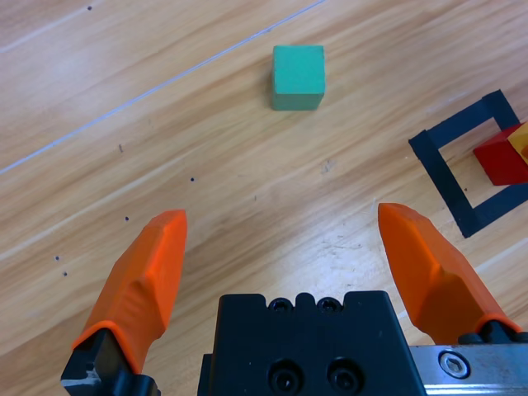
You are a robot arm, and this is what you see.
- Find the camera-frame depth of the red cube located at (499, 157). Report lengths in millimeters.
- Approx. 274 mm.
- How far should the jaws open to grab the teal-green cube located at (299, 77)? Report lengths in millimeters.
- Approx. 44 mm.
